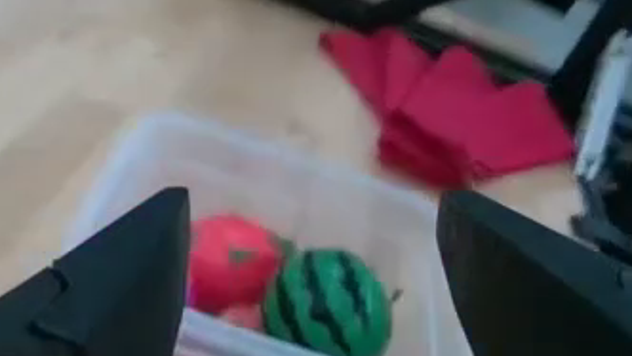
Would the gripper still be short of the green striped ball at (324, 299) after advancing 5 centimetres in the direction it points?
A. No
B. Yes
B
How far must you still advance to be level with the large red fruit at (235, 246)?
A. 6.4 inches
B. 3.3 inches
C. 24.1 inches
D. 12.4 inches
A
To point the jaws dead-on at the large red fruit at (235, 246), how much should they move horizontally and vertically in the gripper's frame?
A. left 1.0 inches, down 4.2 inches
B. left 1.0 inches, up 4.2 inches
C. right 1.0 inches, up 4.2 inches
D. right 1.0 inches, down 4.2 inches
A
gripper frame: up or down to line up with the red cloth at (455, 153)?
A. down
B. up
A
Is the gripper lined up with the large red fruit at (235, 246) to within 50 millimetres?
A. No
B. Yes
A
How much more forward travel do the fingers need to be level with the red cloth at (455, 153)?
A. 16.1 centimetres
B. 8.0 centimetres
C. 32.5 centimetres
C
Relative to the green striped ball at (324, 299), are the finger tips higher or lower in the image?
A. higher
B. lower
A
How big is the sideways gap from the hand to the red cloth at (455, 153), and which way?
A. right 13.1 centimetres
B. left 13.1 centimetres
A
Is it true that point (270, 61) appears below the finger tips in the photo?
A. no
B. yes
A
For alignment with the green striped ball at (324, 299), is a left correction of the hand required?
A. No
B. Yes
A
